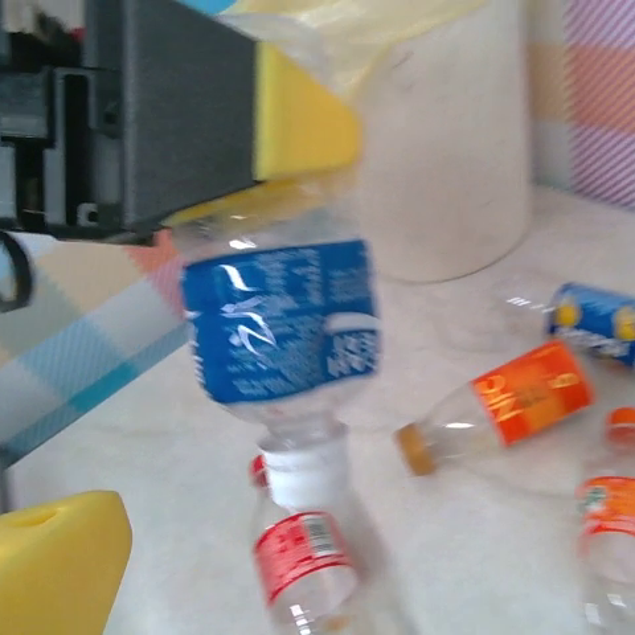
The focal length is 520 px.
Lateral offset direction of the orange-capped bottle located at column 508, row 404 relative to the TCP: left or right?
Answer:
Right.
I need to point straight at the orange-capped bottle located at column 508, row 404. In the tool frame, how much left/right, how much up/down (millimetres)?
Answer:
Right: 94 mm and down: 153 mm.
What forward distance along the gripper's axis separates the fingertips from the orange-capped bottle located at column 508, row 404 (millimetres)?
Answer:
Approx. 250 mm.
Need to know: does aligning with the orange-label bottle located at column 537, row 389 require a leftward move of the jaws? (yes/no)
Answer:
No.
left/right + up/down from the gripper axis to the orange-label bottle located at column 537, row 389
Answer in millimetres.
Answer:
Right: 116 mm and down: 144 mm.
